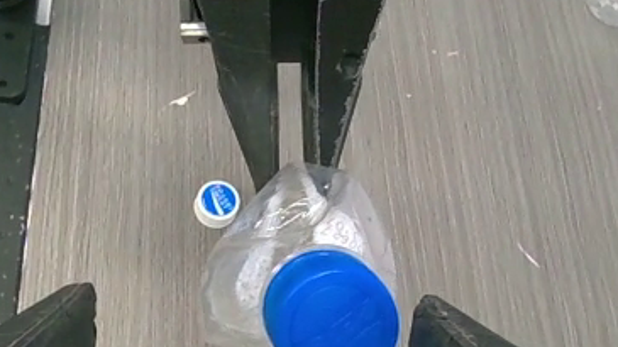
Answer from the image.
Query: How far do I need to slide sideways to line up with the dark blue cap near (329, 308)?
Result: 18 millimetres to the right
